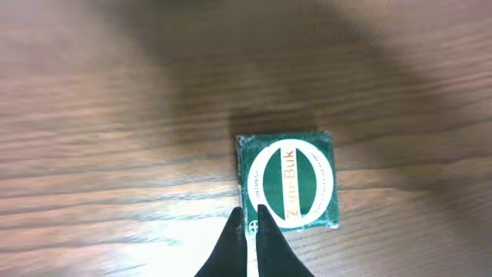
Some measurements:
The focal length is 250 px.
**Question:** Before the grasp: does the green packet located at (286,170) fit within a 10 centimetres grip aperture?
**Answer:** Yep.

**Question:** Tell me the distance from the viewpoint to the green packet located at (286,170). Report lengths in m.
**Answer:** 0.156 metres.

